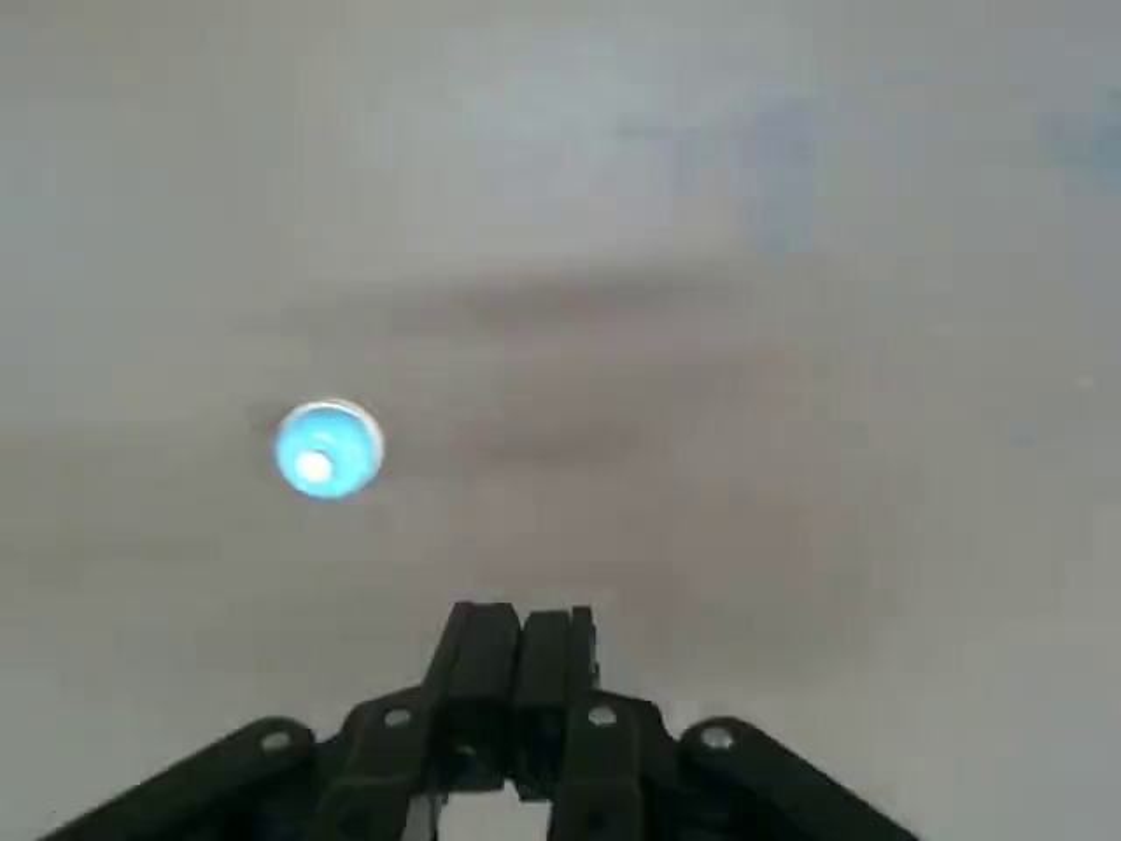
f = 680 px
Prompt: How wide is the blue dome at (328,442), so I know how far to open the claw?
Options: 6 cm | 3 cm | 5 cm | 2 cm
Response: 6 cm

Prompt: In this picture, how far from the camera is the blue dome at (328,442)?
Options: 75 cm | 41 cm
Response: 41 cm

